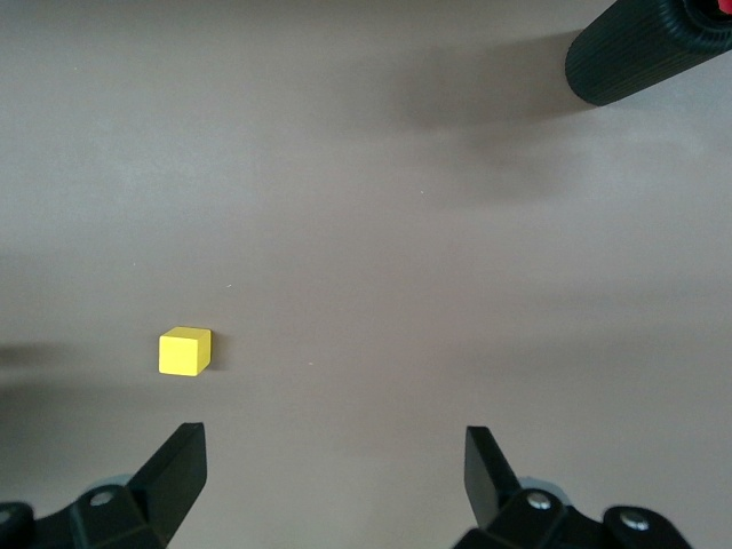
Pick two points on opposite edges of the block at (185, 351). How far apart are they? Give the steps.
True size ≈ 6.8 cm
Edge pixels: (157, 349), (211, 353)
Size in pixels = √((211 − 157)² + (353 − 349)²) = 54 px
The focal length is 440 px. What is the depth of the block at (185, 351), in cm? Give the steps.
Depth = focal length × true size / size in pixels = 440 × 6.8 / 54 = 55.4 cm
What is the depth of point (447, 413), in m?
0.616
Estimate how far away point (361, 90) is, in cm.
55.5
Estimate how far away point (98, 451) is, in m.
0.636
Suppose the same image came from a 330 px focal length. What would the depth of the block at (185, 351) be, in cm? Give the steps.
Depth = focal length × true size / size in pixels = 330 × 6.8 / 54 = 41.6 cm
